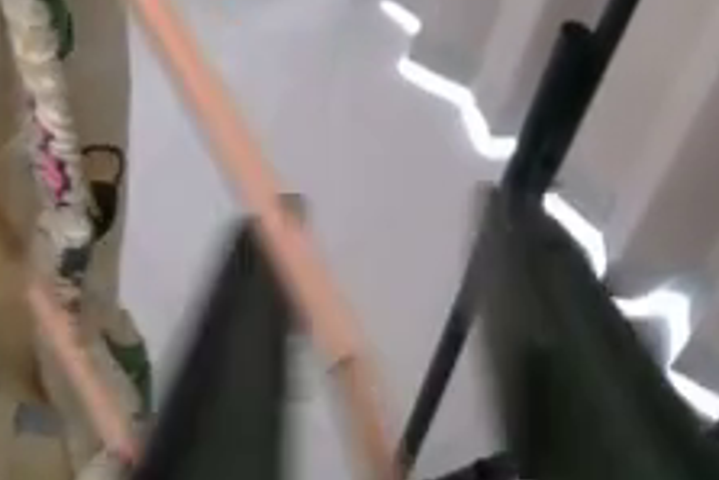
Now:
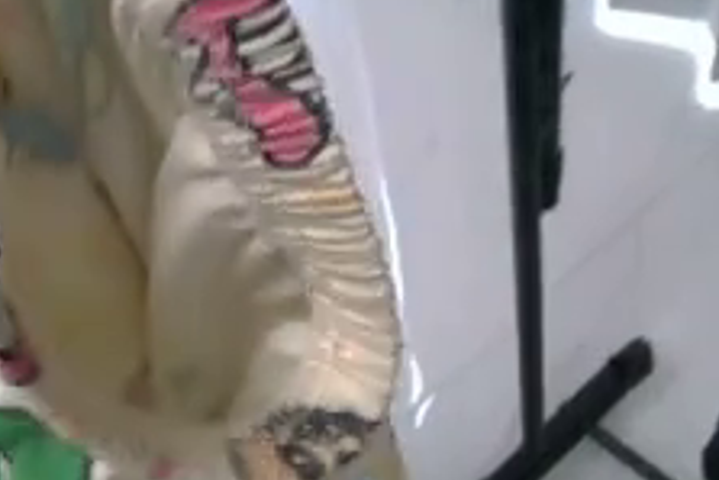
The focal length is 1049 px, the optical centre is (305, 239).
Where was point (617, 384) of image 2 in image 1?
out of view
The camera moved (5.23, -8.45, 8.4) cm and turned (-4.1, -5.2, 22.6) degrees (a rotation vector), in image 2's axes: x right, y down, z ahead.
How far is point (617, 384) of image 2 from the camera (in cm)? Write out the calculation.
In image 1: out of view, so can't triangulate
Depth ~ 126.4 cm
